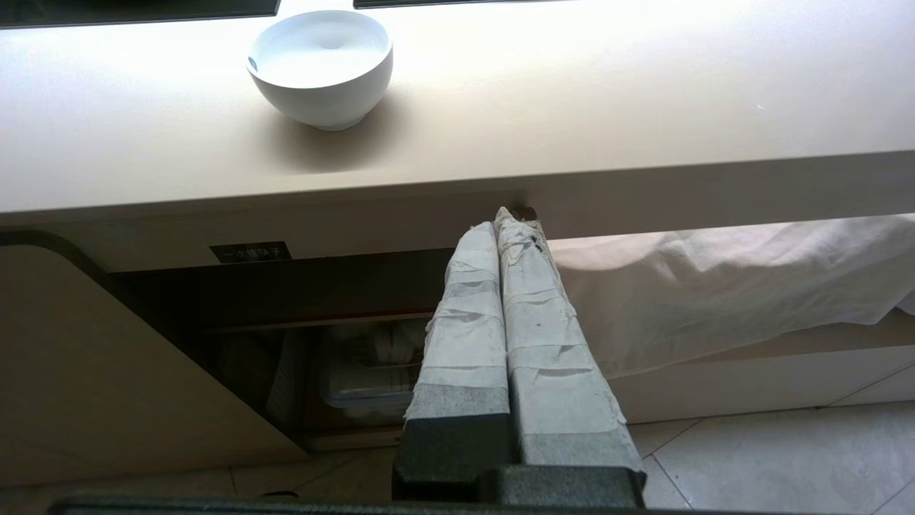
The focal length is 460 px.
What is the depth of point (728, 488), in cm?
103.7
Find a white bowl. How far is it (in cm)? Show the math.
Location: (322, 54)
Edge pixels: (255, 40), (386, 87)
Size in pixels = √((386 − 255)² + (87 − 40)²) = 139 px
Physical size ≈ 11.4 cm
Depth = focal length × physical size ÷ size in pixels = 460 × 11.4 ÷ 139 = 37.7 cm
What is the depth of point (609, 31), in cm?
45.0
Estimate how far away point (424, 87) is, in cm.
39.8
